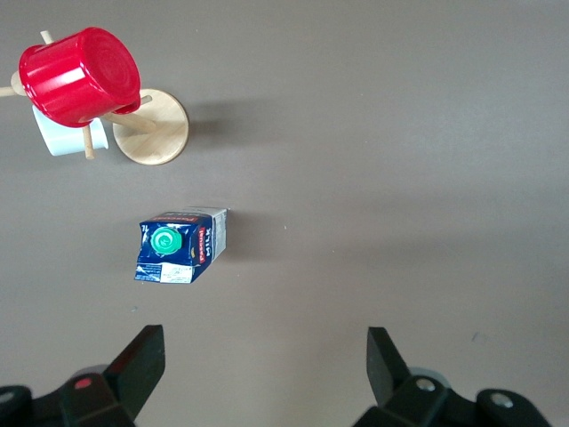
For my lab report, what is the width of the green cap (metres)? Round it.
0.04 m

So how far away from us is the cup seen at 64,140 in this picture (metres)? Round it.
0.43 m

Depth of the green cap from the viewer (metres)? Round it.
0.40 m

